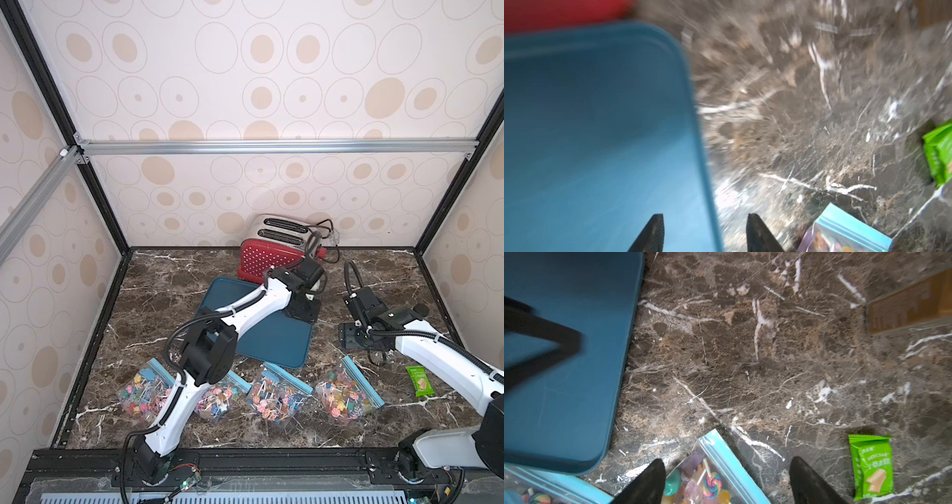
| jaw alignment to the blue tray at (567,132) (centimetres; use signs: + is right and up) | (-11.0, 2.1) |
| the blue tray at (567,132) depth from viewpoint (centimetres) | 13.8 |
